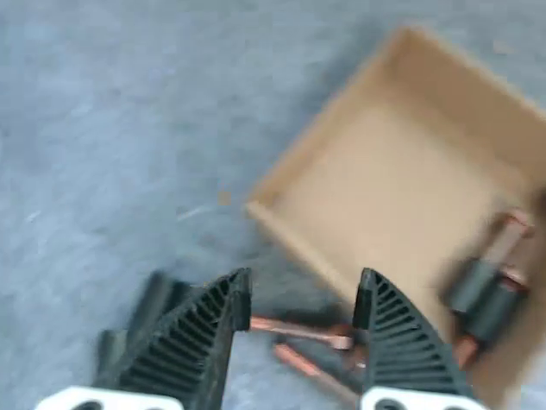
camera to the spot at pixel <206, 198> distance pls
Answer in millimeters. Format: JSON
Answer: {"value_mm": 252}
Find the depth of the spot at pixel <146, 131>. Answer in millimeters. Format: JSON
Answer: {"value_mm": 264}
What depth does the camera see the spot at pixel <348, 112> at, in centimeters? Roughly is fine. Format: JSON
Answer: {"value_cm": 25}
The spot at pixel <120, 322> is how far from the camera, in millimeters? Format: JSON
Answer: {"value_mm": 234}
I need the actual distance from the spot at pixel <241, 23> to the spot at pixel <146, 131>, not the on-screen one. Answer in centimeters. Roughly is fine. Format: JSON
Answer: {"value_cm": 11}
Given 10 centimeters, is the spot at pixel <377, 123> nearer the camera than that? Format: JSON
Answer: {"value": false}
